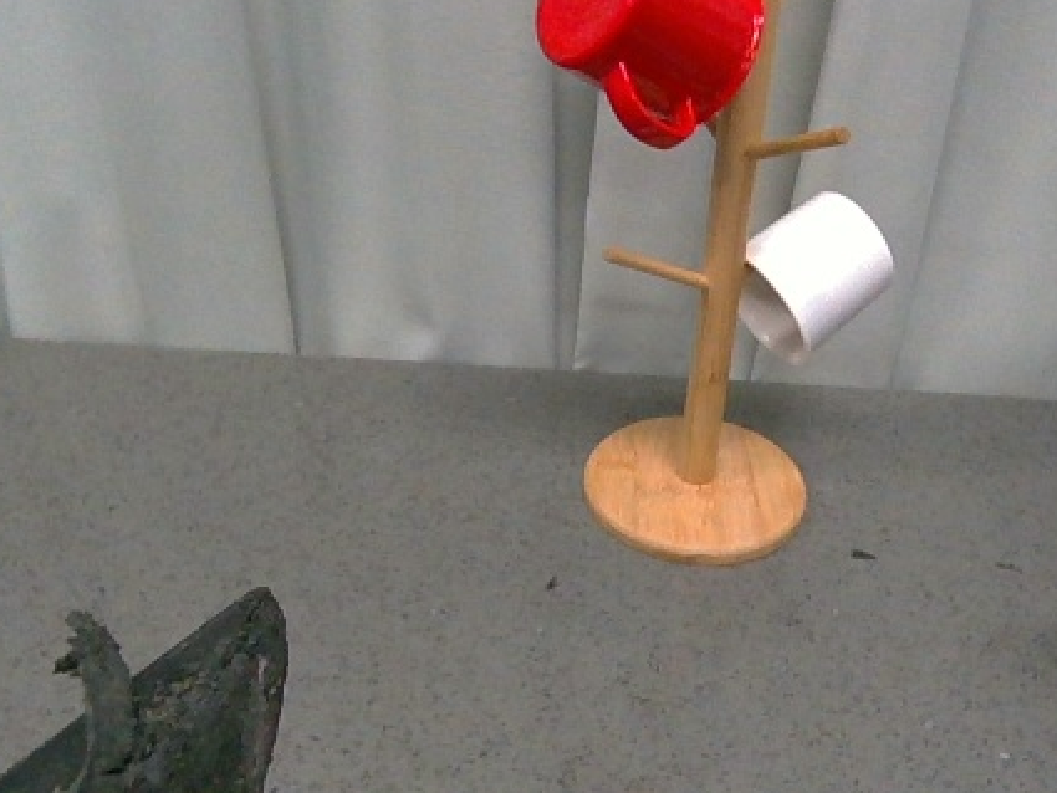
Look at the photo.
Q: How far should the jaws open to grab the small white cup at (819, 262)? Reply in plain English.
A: Roughly 0.063 meters.
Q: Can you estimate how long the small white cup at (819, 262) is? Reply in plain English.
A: Probably 0.091 meters.
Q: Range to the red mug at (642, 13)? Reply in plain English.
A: Approximately 0.377 meters.
